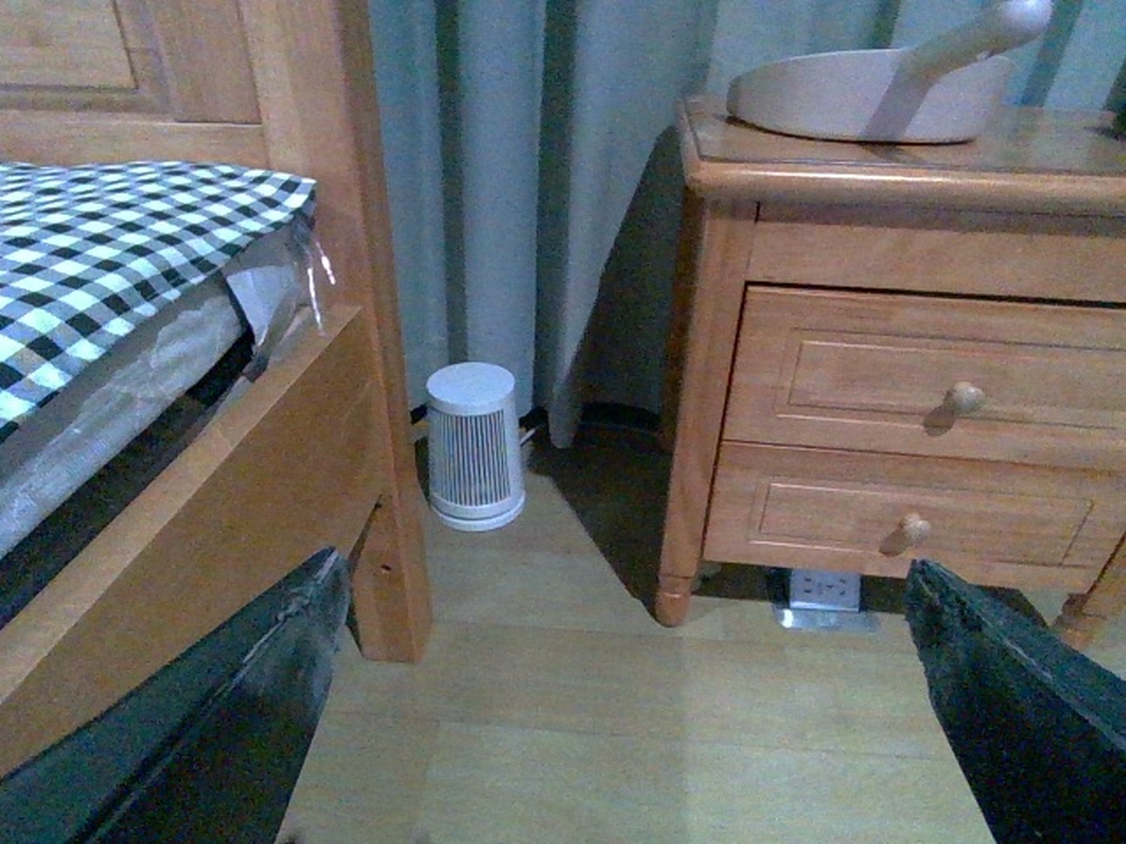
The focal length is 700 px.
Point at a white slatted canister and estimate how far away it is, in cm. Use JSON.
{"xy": [472, 449], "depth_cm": 87.3}
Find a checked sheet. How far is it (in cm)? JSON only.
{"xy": [124, 247], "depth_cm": 32.1}
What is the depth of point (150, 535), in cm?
27.9
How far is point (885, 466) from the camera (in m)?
0.614
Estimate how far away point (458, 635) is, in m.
0.780
